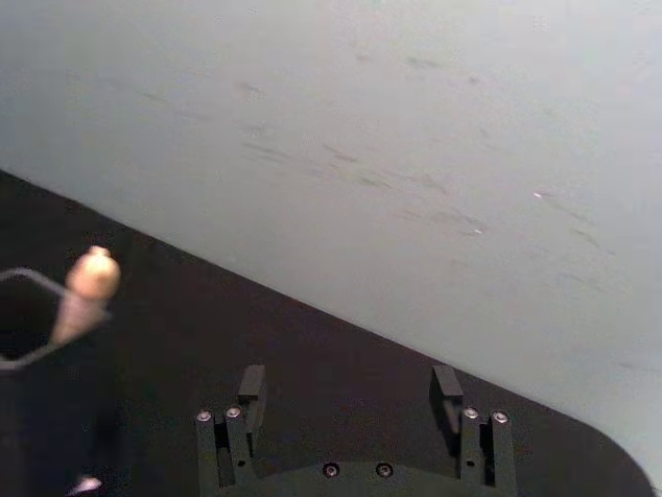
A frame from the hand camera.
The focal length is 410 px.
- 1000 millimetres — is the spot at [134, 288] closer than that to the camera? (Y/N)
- Y
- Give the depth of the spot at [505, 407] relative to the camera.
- It's roughly 413 millimetres from the lens.
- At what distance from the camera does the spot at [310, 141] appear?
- It's about 433 millimetres away.
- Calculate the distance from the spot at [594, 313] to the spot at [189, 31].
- The distance is about 504 millimetres.
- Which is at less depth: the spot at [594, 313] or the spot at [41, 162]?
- Going with the spot at [594, 313].
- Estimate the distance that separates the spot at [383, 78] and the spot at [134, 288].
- Roughly 335 millimetres in a straight line.
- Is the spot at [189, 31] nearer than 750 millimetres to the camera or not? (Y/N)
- Y
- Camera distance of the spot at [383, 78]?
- Around 388 millimetres.
